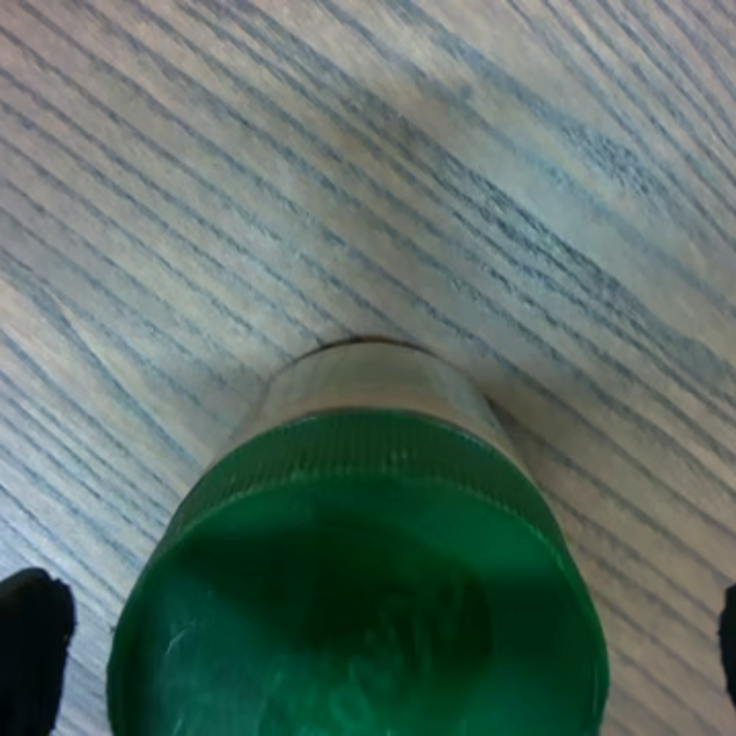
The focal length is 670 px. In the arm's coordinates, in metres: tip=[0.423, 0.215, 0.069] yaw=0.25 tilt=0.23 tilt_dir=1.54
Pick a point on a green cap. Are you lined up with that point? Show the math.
Green cap: pixel (358, 604)
Going straight down, the gripper lands at: (408, 608)
Gap right in the image ≈ -0.007 m
Gap up in the image ≈ 0.008 m
Image right, in the arm's axes = (cos(yaw), sin(yaw)) = (cos(0.25), sin(0.25)) = (0.969, 0.247)
Image up, in the arm's axes = (-sin(yaw), cos(yaw)) = (-0.247, 0.969)
Move = gap right · image right + gap up · image up = -0.007 · (0.969, 0.247) + 0.008 · (-0.247, 0.969) = (-0.009, 0.006) m
New position = tip + move = (0.423, 0.215) + (-0.009, 0.006) = (0.414, 0.221) m
Distance to move = √((-0.009)² + 0.006²) = 0.011 m
Lined up (within 0.02 m)? 0.011 < 0.02, so yes
